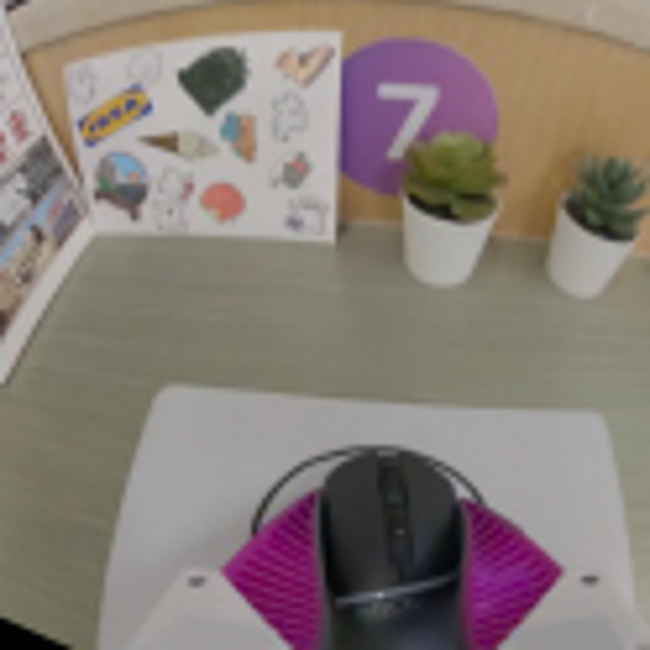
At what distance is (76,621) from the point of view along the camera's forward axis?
0.539ft

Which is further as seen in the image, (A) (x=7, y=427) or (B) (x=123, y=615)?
(A) (x=7, y=427)

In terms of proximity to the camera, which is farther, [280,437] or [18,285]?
[18,285]

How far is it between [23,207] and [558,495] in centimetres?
38.4

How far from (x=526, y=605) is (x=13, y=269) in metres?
0.339

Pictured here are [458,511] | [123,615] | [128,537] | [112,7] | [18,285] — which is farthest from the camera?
[18,285]

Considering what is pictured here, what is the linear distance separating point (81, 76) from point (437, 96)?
0.820 ft

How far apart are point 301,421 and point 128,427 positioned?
0.099 m

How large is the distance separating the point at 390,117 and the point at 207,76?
0.121m

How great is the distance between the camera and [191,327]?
279mm

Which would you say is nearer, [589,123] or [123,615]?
[123,615]

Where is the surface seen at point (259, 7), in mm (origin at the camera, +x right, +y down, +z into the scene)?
(-45, -185, 220)

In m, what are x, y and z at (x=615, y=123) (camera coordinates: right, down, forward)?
(0.184, -0.133, 0.231)

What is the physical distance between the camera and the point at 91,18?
22.2cm

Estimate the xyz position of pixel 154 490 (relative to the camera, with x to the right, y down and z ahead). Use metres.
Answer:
(-0.089, 0.083, 0.212)

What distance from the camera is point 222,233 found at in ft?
1.090

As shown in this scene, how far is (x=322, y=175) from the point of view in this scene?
0.952 feet

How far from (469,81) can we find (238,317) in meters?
0.202

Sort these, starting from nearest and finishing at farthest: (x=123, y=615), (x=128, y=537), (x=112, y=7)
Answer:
(x=123, y=615), (x=128, y=537), (x=112, y=7)

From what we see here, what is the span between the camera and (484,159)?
238 millimetres

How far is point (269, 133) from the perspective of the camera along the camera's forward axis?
276 millimetres

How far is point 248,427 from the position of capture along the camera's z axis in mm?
234

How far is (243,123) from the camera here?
27.3cm
